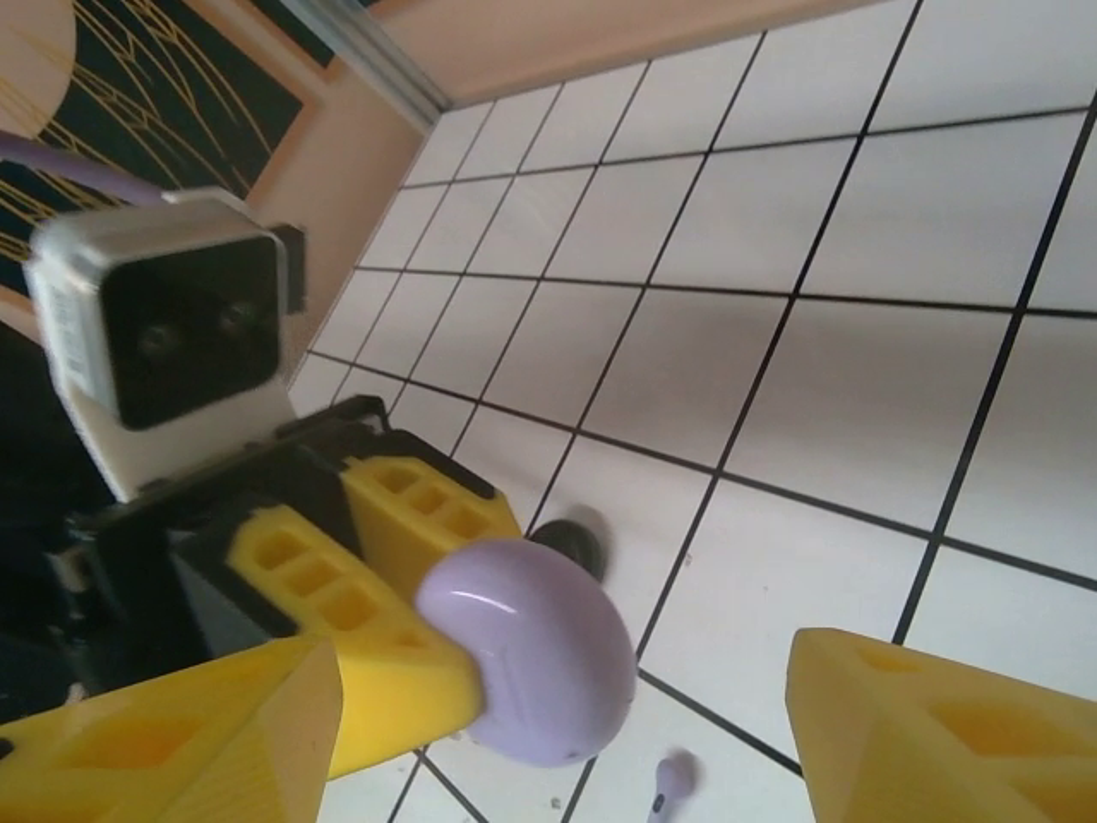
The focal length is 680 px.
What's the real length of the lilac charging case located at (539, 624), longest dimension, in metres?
0.045 m.

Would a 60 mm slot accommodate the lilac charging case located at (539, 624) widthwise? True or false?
True.

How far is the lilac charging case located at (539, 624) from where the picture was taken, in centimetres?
12.2 cm.

